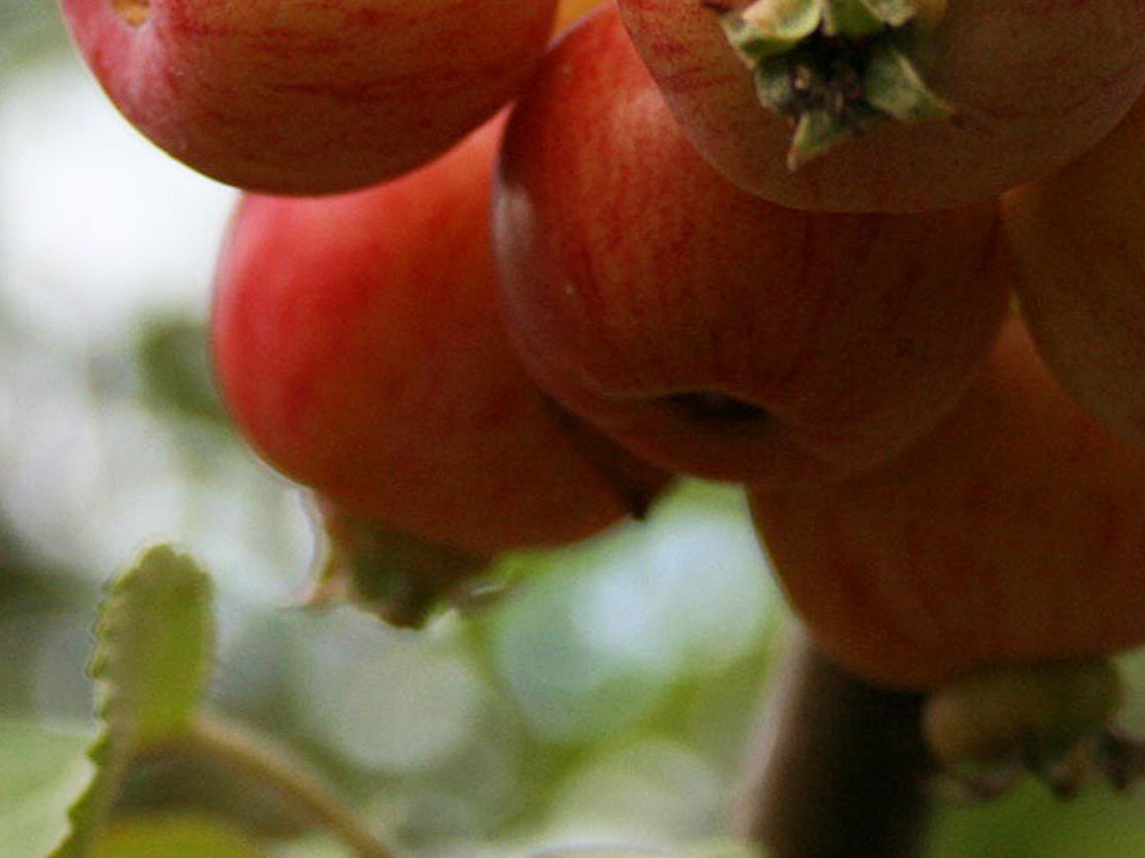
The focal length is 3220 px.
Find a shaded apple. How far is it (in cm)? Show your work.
Position in the image: (404, 370)
Endpoints: (247, 196), (564, 543)
Size in pixels = √((564 − 247)² + (543 − 196)²) = 470 px
Actual size ≈ 3.8 cm
Distance = focal length × actual size ÷ size in pixels = 3220 × 3.8 ÷ 470 = 26.0 cm
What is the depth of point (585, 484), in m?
0.26
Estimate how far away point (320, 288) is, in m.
0.26
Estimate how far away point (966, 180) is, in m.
0.20
